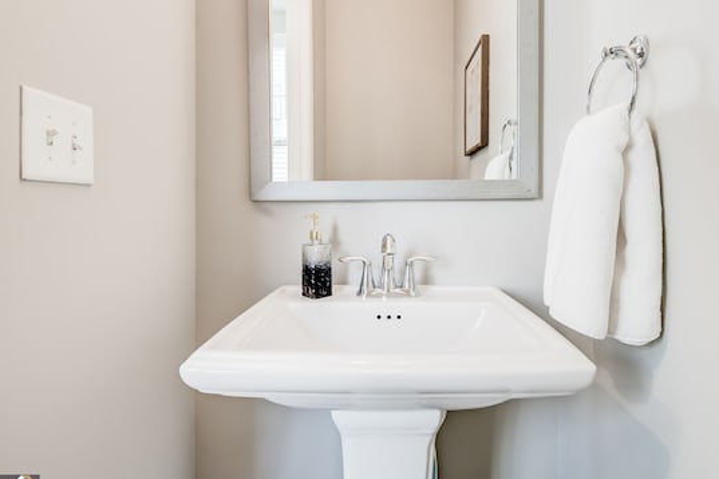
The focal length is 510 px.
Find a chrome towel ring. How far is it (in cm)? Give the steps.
Position in the image: (631, 60)
Edges: (587, 113), (646, 36)
Apparent size = sqrt((646 - 587)^2 + (113 - 36)^2) = 97 px
True size ≈ 14.1 cm
Depth = focal length * true size / apparent size = 510 * 14.1 / 97 = 74.1 cm
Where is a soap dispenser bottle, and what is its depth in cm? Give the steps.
Position in the image: (316, 264)
Edges: (315, 214), (317, 297)
Apparent size = sqrt((317 - 315)^2 + (297 - 214)^2) = 83 px
True size ≈ 15.7 cm
Depth = focal length * true size / apparent size = 510 * 15.7 / 83 = 96.5 cm
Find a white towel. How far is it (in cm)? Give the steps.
Position in the image: (608, 230)
Edges: (603, 337), (611, 107)
Apparent size = sqrt((611 - 603)^2 + (337 - 107)^2) = 230 px
True size ≈ 32.3 cm
Depth = focal length * true size / apparent size = 510 * 32.3 / 230 = 71.6 cm
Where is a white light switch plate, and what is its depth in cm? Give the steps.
Position in the image: (55, 138)
Edges: (34, 88), (72, 182)
Apparent size = sqrt((72 - 34)^2 + (182 - 88)^2) = 101 px
True size ≈ 12.9 cm
Depth = focal length * true size / apparent size = 510 * 12.9 / 101 = 65.1 cm
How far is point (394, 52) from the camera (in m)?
1.072
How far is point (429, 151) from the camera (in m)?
1.060
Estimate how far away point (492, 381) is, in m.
0.623
